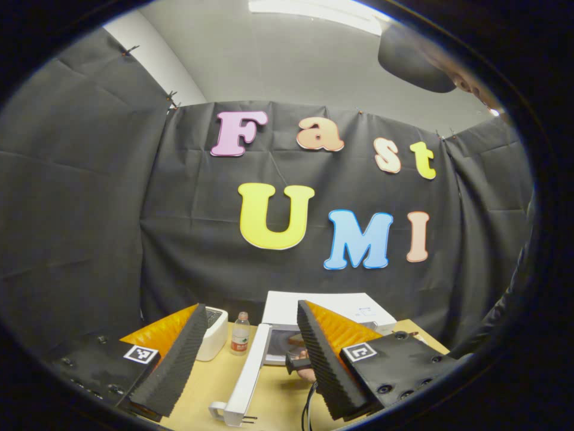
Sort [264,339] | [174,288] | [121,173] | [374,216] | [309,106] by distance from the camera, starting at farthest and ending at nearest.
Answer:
1. [309,106]
2. [374,216]
3. [174,288]
4. [121,173]
5. [264,339]

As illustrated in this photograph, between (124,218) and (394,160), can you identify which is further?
(394,160)

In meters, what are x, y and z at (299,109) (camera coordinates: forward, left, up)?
(1.053, -0.110, 0.759)

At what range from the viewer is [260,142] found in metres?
0.956

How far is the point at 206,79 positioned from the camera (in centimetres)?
182.3

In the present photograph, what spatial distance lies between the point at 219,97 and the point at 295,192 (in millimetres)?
2463

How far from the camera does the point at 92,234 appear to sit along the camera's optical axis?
450 mm

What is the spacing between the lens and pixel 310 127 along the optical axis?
3.323ft

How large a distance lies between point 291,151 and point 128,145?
842 mm

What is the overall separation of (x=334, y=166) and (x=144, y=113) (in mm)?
1106

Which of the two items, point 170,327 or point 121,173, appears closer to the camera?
point 170,327

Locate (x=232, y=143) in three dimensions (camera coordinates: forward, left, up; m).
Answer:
(0.936, 0.277, 0.441)

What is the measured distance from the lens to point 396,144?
1045 mm

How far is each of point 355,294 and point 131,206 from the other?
1103 millimetres

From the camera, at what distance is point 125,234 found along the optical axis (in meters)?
0.627

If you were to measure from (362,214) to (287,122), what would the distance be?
71.6 cm

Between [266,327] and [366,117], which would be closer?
[266,327]

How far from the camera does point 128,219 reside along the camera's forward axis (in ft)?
2.135

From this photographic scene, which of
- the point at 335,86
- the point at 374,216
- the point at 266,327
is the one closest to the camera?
the point at 266,327

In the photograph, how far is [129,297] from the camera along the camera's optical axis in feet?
1.956

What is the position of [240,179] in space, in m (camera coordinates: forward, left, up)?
(0.884, 0.218, 0.196)

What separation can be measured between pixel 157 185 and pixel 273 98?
224.1cm

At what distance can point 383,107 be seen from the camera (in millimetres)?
1933
